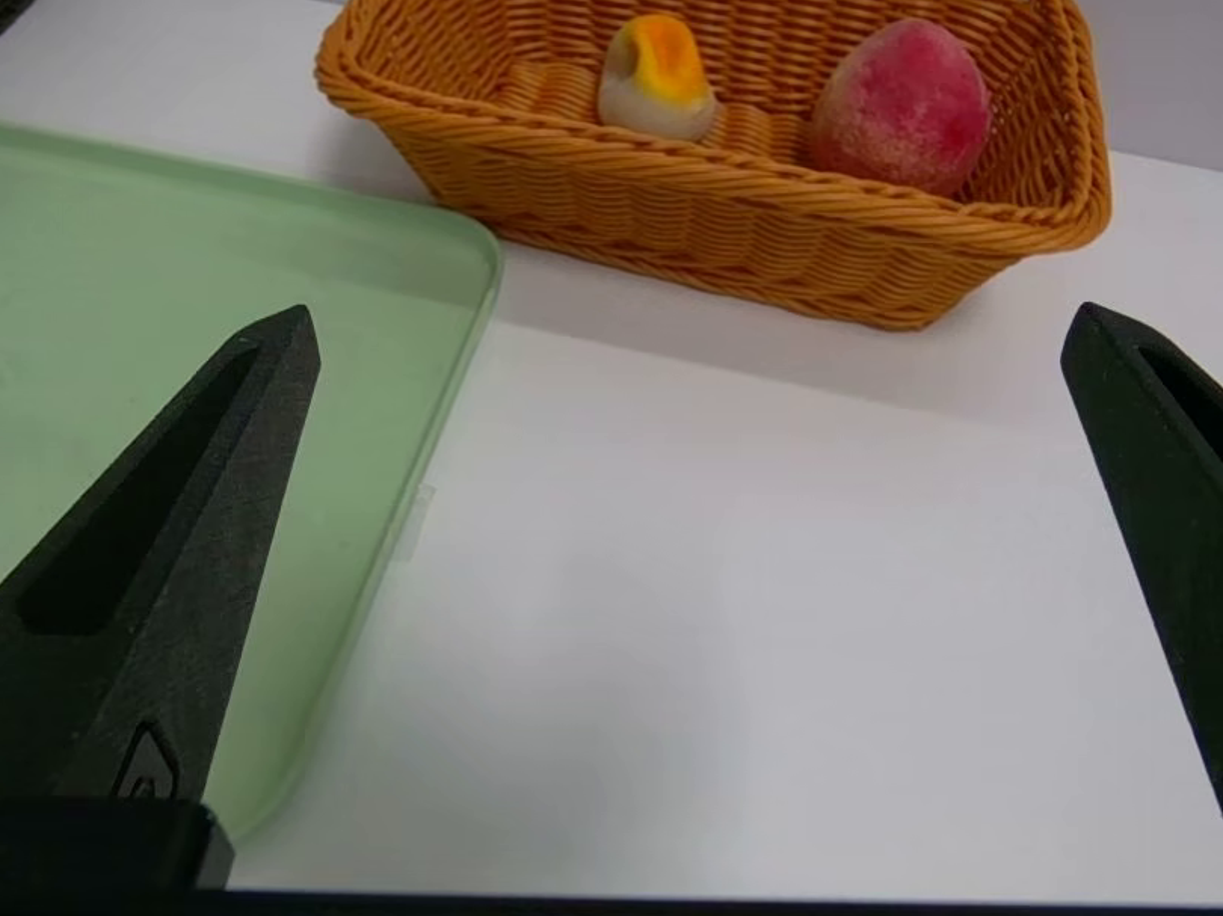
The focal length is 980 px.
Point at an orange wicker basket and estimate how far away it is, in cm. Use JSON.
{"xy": [464, 43], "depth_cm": 46.2}
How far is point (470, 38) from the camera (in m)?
0.467
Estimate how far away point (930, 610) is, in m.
0.329
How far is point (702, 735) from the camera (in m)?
0.296
